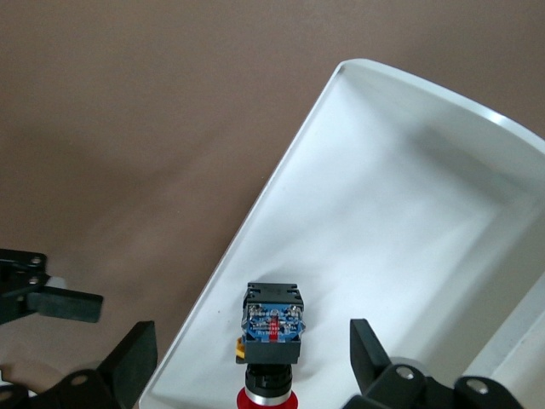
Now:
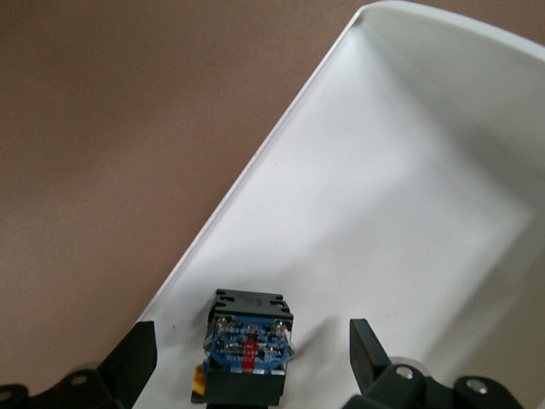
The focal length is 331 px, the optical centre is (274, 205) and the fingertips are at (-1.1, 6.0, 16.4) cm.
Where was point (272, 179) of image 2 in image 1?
[283, 202]
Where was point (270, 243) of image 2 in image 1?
[285, 248]
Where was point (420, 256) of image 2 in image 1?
[405, 247]
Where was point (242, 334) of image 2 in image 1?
[267, 316]
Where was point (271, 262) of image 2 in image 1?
[287, 262]
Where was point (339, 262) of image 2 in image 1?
[340, 257]
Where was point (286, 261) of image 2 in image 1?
[299, 258]
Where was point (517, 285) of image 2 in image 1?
[485, 265]
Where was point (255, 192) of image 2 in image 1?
[270, 213]
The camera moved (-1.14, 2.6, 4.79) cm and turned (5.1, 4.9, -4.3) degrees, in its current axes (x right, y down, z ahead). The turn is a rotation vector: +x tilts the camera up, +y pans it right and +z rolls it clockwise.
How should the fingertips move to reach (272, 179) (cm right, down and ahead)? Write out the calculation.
Match in image 1: (283, 202)
Lens distortion: small
With the camera's turn undone = (283, 202) rotated by (-5.1, -4.9, 4.3) degrees = (254, 231)
Disparity in y = 231 − 179 = 52 px
Pixels from centre = 231 − 205 = 26 px
Depth = (focal length × move down − pixels from centre × move ahead) ÷ disparity = (331 × 2.6 − 26 × 4.79) ÷ 52 = (860.6 − 124.54) ÷ 52 = 736.06 ÷ 52 = 14.2 cm
Right of the camera = (x − centre x) × depth ÷ focal length = (272 − 274) × 14.2 ÷ 331 = -0.1 cm
Down from the camera = (y − centre y) × depth ÷ focal length = (179 − 205) × 14.2 ÷ 331 = -1.1 cm
Offset = (right, down, depth) − fingertips = (-0.1, -1.1, 14.2) − (-1.1, 6.0, 16.4) = (1.0, -7.1, -2.2) cm
If I closed now, would that point be between the fingertips? no
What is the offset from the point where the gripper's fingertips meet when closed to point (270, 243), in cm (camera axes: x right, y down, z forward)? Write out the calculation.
Match in image 1: (285, 248)
Lens distortion: small
With the camera's turn undone = (285, 248) rotated by (-5.1, -4.9, 4.3) degrees = (252, 278)
Disparity in y = 278 − 243 = 35 px
Pixels from centre = 278 − 205 = 73 px
Depth = (focal length × move down − pixels from centre × move ahead) ÷ disparity = (331 × 2.6 − 73 × 4.79) ÷ 35 = (860.6 − 349.67) ÷ 35 = 510.93 ÷ 35 = 14.6 cm
Right of the camera = (x − centre x) × depth ÷ focal length = (270 − 274) × 14.6 ÷ 331 = -0.2 cm
Down from the camera = (y − centre y) × depth ÷ focal length = (243 − 205) × 14.6 ÷ 331 = 1.7 cm
Offset = (right, down, depth) − fingertips = (-0.2, 1.7, 14.6) − (-1.1, 6.0, 16.4) = (0.9, -4.3, -1.8) cm
If I closed now, would that point be between the fingertips? no
